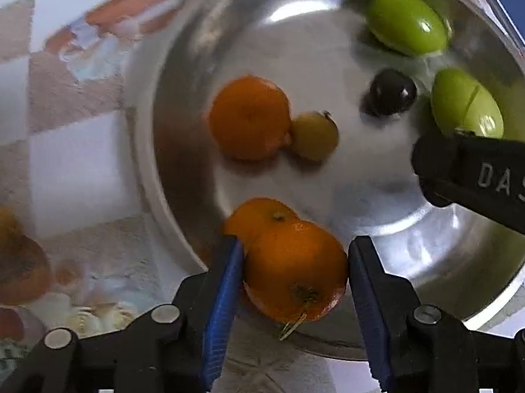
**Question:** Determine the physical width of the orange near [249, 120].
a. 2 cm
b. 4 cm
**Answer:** b

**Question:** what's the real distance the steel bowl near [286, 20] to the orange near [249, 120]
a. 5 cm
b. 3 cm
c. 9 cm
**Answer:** c

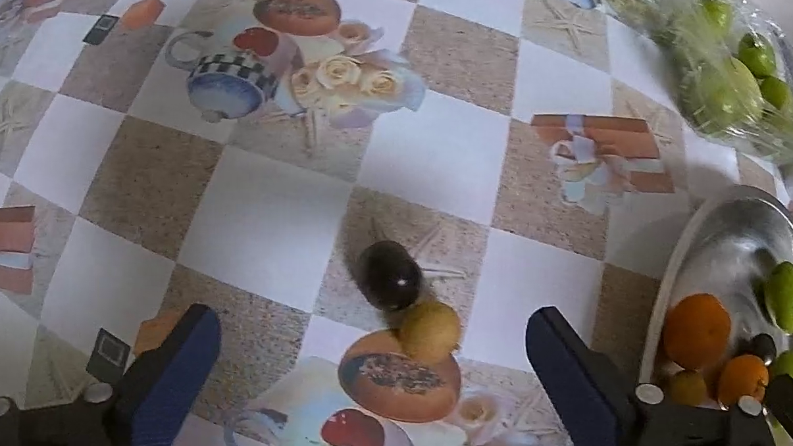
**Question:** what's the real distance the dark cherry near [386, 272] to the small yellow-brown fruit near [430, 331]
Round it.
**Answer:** 3 cm.

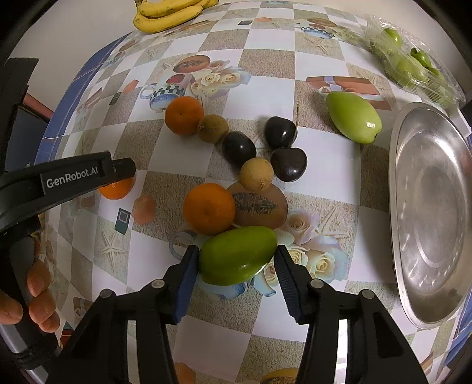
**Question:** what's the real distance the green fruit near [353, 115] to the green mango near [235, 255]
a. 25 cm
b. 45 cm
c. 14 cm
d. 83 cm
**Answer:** c

